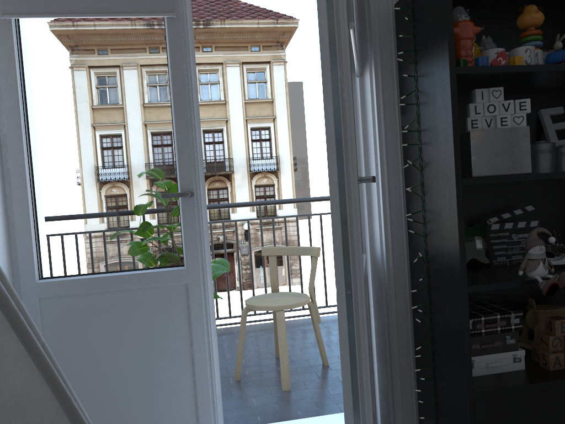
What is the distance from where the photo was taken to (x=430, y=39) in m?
1.43

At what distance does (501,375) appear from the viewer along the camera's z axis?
4.88ft

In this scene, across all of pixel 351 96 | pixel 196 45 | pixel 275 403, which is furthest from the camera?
pixel 196 45

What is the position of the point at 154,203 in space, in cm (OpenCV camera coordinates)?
(-46, -4, 174)

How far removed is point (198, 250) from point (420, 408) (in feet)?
3.12

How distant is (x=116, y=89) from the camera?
1.70 metres

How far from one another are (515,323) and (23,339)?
1350mm

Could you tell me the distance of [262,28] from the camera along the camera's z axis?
76.8ft

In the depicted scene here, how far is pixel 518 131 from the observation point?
55.7 inches

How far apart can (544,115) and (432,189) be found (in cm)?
60

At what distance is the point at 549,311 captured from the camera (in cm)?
168

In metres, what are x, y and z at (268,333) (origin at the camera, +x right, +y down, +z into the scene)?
(-0.11, 0.88, 3.67)

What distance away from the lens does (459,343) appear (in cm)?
140

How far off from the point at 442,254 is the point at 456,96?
46cm

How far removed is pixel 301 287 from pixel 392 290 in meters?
2.27

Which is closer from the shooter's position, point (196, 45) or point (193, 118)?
point (193, 118)

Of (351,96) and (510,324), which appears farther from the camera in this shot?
(510,324)

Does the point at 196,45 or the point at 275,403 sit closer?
the point at 275,403

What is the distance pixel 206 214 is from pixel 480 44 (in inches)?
43.3

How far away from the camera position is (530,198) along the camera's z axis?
5.78 ft

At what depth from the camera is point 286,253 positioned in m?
3.06

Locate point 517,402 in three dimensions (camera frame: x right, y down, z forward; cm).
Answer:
(67, 53, 140)

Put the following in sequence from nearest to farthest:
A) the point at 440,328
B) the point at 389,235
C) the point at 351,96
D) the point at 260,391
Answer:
the point at 351,96
the point at 440,328
the point at 389,235
the point at 260,391
